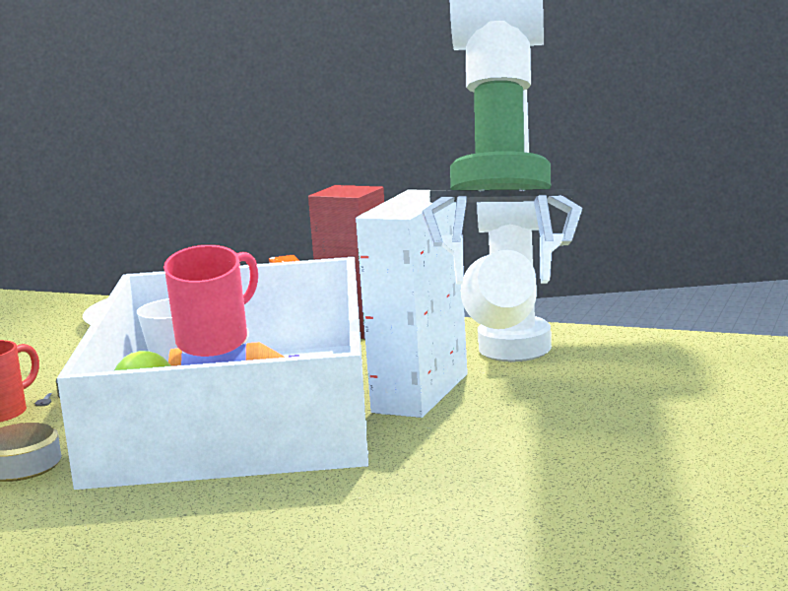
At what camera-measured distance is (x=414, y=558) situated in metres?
1.070

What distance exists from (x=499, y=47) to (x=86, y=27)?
3.207 meters

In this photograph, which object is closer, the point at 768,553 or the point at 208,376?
the point at 768,553

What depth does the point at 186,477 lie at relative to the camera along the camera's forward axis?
1.260m

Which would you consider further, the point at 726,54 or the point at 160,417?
the point at 726,54

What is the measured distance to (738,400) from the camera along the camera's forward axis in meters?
1.371

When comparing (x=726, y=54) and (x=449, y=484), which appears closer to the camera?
(x=449, y=484)

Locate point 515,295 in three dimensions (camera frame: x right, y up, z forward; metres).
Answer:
(0.096, 0.000, 0.980)

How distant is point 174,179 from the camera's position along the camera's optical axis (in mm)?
4117

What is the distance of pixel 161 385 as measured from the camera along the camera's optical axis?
1233mm

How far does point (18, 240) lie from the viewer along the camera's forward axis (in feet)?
13.623

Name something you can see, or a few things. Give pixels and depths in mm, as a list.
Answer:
- box (410, 307): 1350 mm
- mug (211, 301): 1351 mm

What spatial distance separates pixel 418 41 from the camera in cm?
402.6

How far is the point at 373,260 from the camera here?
1.351 metres

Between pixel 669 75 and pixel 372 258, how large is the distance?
2971 millimetres

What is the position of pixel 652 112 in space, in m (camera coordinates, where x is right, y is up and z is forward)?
(0.859, 0.607, 4.120)

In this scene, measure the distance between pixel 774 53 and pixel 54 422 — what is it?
127.88 inches

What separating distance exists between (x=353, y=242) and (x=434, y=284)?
0.266 m
